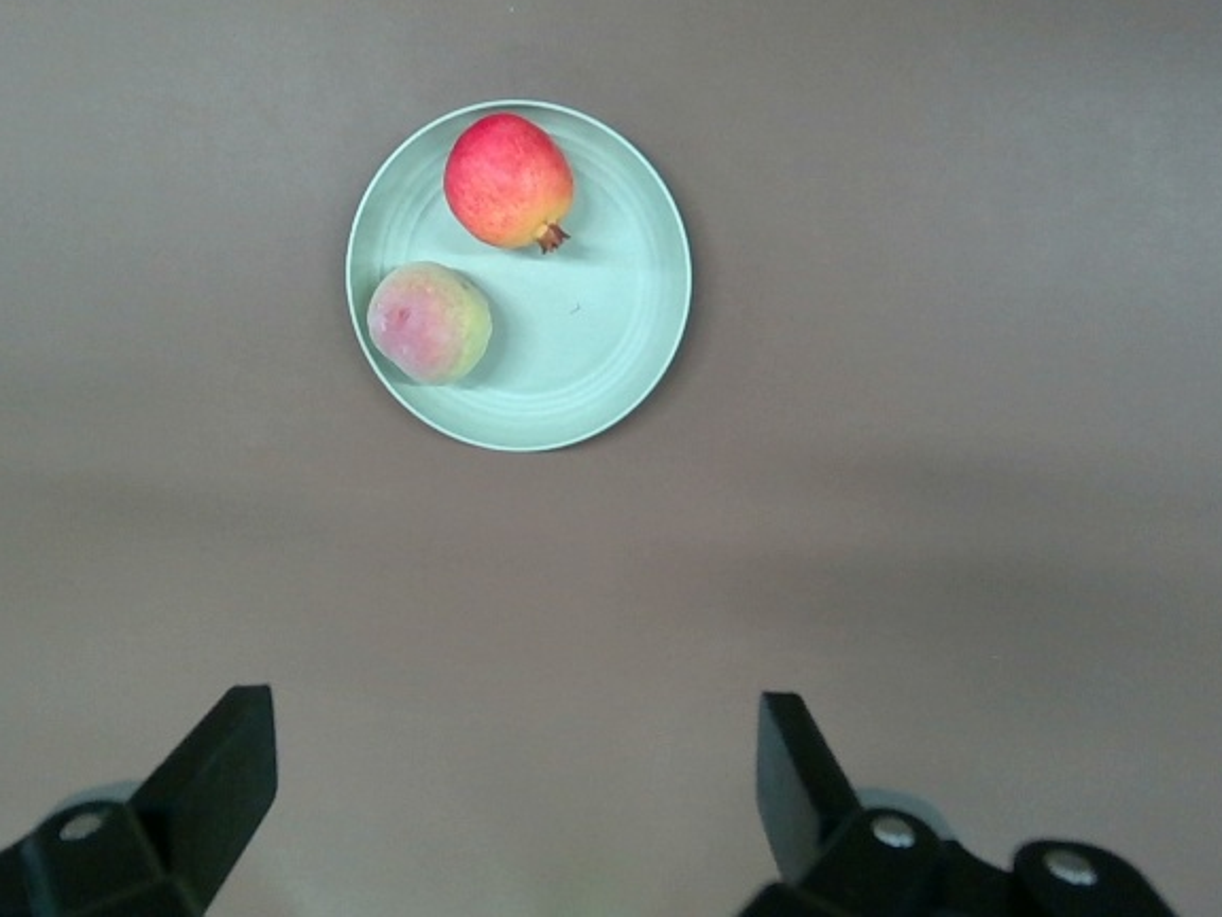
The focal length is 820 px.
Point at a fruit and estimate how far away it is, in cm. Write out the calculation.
Pixel: (510, 179)
Edges: (502, 247), (515, 116)
Apparent size = √((515 − 502)² + (247 − 116)²) = 132 px
Physical size ≈ 7.6 cm
Distance = focal length × physical size / apparent size = 820 × 7.6 / 132 = 47.2 cm
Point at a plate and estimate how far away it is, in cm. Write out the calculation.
Pixel: (588, 317)
Edges: (346, 275), (690, 275)
Apparent size = 690 − 346 = 344 px
Physical size ≈ 22.7 cm
Distance = focal length × physical size / apparent size = 820 × 22.7 / 344 = 54.1 cm
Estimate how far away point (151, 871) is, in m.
0.102
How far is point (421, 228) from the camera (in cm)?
55.1
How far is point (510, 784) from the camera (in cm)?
63.7
